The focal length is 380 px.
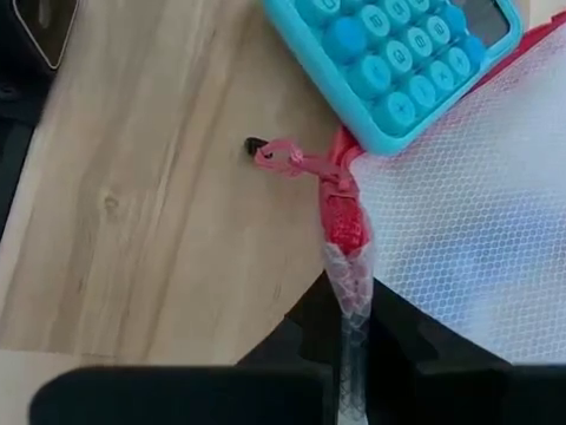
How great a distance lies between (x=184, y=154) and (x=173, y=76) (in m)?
0.037

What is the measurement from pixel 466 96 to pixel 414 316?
0.198 m

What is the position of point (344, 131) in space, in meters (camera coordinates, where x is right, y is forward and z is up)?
(0.032, 0.192, 0.041)

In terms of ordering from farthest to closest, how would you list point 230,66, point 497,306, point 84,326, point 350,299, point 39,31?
1. point 497,306
2. point 230,66
3. point 84,326
4. point 39,31
5. point 350,299

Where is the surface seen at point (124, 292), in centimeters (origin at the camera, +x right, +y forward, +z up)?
(-6.6, 16.2, -3.3)

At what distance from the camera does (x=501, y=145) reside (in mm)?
231

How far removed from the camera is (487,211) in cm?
22.4

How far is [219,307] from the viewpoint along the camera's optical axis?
0.568ft

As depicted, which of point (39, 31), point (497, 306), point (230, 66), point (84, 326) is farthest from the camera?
point (497, 306)

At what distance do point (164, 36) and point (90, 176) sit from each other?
2.90 inches

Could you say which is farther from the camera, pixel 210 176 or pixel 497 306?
pixel 497 306

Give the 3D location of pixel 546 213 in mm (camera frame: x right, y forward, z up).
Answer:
(173, 239, 0)

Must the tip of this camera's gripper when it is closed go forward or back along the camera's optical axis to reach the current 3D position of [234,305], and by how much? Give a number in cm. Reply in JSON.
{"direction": "forward", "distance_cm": 6.7}

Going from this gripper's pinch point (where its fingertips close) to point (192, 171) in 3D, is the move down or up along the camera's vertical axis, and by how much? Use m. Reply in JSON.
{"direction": "up", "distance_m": 0.038}

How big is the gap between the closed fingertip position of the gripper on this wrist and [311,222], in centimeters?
8.6

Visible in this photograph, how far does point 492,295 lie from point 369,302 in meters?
0.179

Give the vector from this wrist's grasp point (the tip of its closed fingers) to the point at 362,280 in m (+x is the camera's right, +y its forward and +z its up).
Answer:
(0.003, -0.017, 0.003)

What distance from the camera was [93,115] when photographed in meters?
0.166

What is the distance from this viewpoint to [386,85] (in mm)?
177

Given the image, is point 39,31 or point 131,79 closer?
point 39,31

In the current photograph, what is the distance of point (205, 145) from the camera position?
0.591 feet

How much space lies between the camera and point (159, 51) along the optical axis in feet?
0.585

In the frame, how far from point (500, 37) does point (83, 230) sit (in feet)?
0.812

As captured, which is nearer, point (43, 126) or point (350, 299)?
point (350, 299)

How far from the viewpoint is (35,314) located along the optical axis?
5.94 inches

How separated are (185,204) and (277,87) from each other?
76 mm

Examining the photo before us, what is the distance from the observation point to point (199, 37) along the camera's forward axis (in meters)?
0.186
